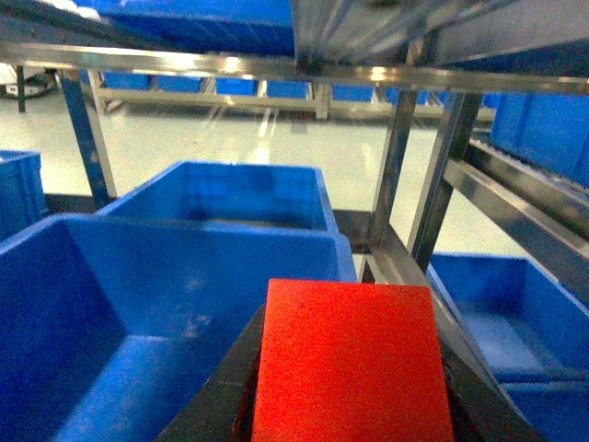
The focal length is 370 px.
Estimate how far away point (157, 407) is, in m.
0.41
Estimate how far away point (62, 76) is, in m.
0.71
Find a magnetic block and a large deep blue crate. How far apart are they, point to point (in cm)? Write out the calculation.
Magnetic block: pixel (350, 364), depth ≈ 6.8 cm
Large deep blue crate: pixel (110, 314), depth ≈ 49.2 cm
Gap in the image plane ≈ 27.9 cm
Depth gap = 49.2 - 6.8 = 42.4 cm
Total distance = √(gap in the image plane² + depth gap²) = √(27.9² + 42.4²) = 50.8 cm
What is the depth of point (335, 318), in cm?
7.2
